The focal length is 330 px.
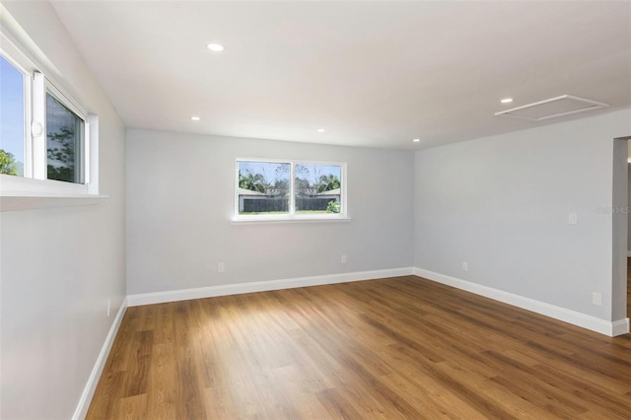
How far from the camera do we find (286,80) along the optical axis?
96.2 inches

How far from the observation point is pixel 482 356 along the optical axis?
286cm

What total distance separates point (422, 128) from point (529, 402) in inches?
116

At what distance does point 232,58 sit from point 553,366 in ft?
11.2

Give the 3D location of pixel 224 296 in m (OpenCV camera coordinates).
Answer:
(-1.28, 1.21, 4.59)

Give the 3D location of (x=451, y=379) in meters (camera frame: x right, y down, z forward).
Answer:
(1.03, 1.28, 2.49)

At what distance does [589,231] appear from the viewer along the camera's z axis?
3525 millimetres

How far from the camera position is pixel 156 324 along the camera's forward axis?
11.7 feet

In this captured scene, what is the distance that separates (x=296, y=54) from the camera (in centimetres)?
202

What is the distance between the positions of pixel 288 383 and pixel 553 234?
345 centimetres

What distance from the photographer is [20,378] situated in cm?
121

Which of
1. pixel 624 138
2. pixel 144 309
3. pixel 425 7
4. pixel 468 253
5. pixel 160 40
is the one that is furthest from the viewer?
pixel 468 253

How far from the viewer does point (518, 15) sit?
5.21ft

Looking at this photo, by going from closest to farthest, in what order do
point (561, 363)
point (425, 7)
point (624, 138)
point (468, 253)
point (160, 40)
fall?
point (425, 7)
point (160, 40)
point (561, 363)
point (624, 138)
point (468, 253)

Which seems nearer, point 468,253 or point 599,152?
point 599,152

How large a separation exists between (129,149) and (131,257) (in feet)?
4.51

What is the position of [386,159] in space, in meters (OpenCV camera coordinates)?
(1.25, -0.89, 5.73)

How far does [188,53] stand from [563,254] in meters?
4.26

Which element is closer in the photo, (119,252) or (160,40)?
(160,40)

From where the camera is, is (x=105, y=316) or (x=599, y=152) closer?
(x=105, y=316)

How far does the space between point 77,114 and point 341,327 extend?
2965mm

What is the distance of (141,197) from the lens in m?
4.21

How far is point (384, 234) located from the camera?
5.73m
